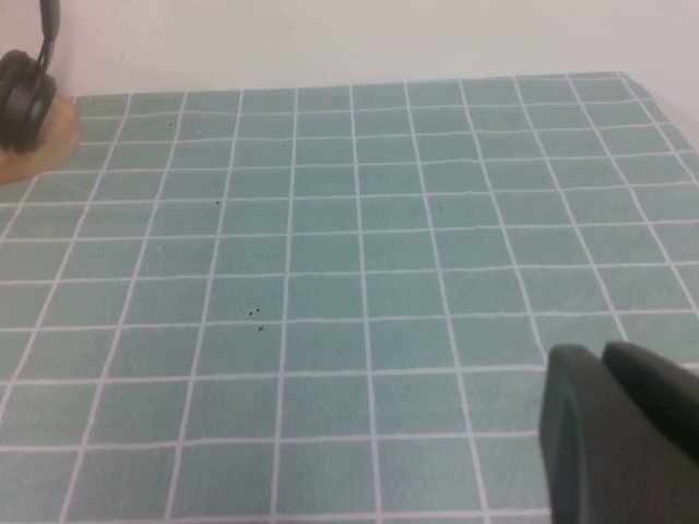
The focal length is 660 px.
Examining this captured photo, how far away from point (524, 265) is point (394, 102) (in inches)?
9.12

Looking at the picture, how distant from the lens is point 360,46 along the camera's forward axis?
0.579 metres

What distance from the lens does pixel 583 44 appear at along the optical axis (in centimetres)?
57.2

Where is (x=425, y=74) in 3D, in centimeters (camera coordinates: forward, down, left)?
(59.4, -17.4, -7.6)

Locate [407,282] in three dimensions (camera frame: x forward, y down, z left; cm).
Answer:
(40.0, 0.8, -4.1)

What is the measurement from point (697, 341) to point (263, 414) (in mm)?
236

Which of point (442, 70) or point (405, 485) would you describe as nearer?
point (405, 485)

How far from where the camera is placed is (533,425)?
32.1 cm

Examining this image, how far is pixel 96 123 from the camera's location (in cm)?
56.9

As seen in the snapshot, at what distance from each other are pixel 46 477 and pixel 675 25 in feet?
1.883

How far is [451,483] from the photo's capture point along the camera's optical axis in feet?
0.977

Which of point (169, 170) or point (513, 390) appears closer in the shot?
point (513, 390)

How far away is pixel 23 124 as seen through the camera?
1.598 ft

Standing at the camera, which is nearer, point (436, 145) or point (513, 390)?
point (513, 390)

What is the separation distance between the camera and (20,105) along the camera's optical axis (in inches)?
19.00

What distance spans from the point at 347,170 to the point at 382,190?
3.8 centimetres

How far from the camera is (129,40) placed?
0.585 metres

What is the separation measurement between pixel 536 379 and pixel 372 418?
89 millimetres

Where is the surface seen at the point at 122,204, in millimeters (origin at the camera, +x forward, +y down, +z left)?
(472, -46, 155)

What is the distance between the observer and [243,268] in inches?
16.36

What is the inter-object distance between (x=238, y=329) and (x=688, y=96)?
1.549ft
